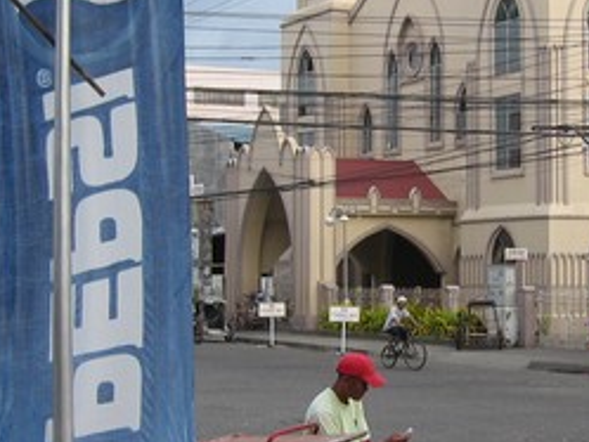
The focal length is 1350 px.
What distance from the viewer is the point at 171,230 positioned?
6581 millimetres

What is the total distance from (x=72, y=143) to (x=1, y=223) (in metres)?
0.51

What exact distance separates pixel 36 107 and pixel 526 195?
36716 millimetres

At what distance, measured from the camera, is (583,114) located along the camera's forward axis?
40748 mm

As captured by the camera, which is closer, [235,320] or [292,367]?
[292,367]

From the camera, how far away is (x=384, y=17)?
1999 inches

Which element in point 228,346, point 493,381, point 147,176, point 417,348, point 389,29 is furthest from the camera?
point 389,29

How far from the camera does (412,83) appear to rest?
48.8 metres

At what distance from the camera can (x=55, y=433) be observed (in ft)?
20.3

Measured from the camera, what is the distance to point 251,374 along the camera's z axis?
2816 cm

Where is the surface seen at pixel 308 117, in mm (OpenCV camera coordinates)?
(598, -4331, 56351)

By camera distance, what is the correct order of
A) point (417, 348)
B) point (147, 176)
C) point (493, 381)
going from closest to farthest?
1. point (147, 176)
2. point (493, 381)
3. point (417, 348)

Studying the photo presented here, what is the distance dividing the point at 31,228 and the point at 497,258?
3840 centimetres

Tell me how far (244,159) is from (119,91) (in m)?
45.1

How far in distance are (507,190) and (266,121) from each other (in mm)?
10147

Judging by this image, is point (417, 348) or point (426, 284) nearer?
point (417, 348)

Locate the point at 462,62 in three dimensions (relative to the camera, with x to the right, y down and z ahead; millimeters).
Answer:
(5709, -5402, 45685)

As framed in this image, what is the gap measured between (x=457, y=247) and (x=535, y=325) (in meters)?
8.85

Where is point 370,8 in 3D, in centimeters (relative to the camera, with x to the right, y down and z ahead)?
(290, -818, 5178)

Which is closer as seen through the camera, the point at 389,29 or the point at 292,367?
the point at 292,367

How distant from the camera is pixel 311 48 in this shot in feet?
180

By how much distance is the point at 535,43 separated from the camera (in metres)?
41.7

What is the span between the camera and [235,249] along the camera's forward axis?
5246 cm
